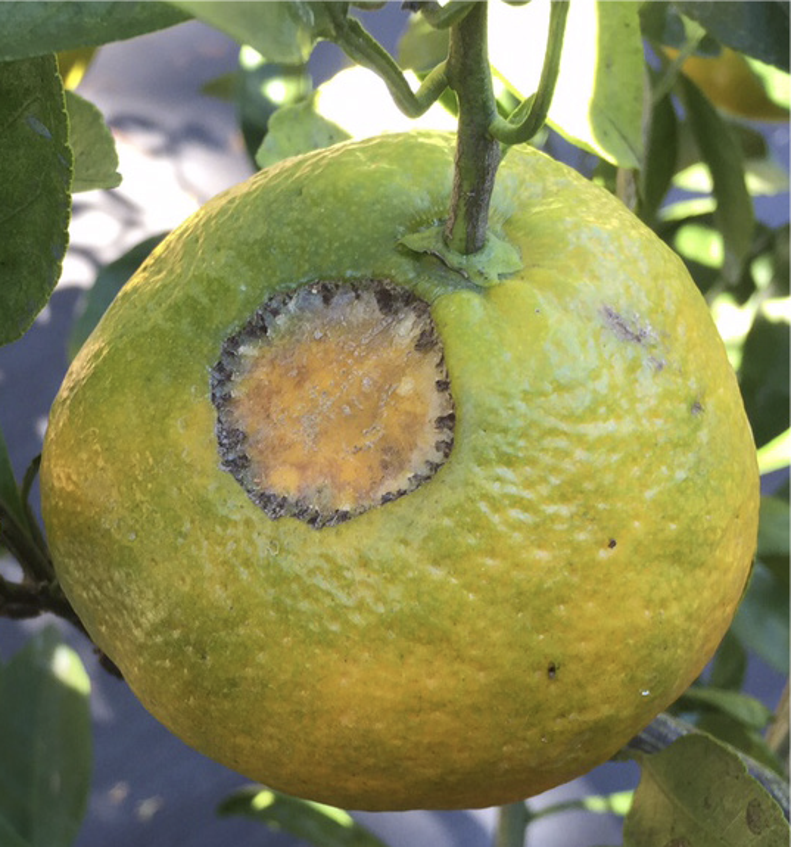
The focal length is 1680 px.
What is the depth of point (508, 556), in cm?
16.6
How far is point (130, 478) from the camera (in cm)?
17.4
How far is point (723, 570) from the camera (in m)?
0.180
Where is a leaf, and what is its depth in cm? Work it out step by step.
Pixel: (722, 177)
Endpoints: (684, 77), (737, 276)
Apparent size = sqrt((737 - 684)**2 + (276 - 77)**2) = 206 px
True size ~ 3.6 cm
Distance = focal length * true size / apparent size = 1680 * 3.6 / 206 = 29.4 cm
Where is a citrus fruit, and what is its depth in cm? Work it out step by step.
Pixel: (401, 480)
Endpoints: (47, 463), (754, 498)
Apparent size = sqrt((754 - 47)**2 + (498 - 463)**2) = 708 px
True size ~ 7.3 cm
Distance = focal length * true size / apparent size = 1680 * 7.3 / 708 = 17.3 cm
